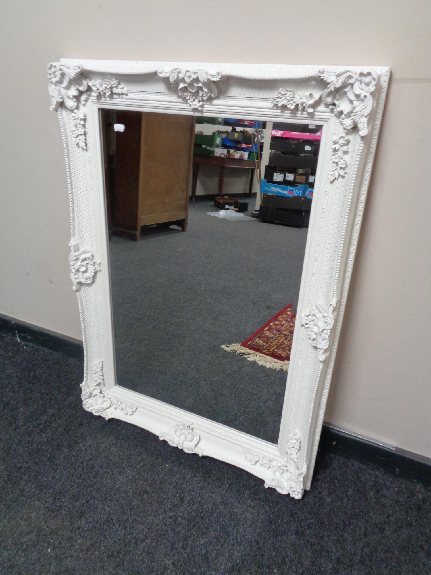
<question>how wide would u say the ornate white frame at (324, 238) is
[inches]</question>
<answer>About 27.7 in, judging by the image.</answer>
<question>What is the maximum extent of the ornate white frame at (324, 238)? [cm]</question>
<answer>99.2 cm.</answer>
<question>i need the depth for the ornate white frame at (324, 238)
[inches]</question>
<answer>About 46.9 in.</answer>
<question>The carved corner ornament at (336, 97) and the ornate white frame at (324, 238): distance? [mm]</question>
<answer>About 304 mm.</answer>
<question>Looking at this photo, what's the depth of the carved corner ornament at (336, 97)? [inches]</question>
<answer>43.8 in, roughly.</answer>
